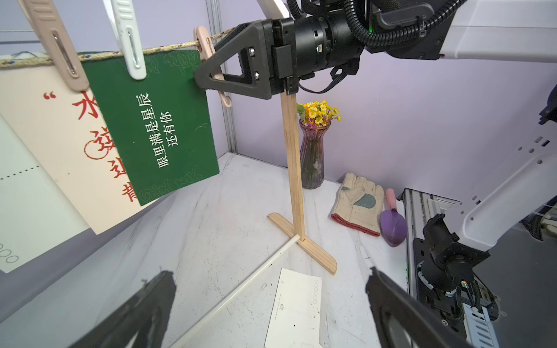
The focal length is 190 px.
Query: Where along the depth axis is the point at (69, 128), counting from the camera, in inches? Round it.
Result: about 6 in
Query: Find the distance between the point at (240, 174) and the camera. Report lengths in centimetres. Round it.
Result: about 76 cm
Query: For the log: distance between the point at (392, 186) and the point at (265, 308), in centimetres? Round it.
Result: about 57 cm
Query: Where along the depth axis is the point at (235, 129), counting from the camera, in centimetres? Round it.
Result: about 90 cm
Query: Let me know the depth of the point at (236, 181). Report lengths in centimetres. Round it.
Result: about 73 cm
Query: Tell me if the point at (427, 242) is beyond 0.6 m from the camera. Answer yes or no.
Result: no
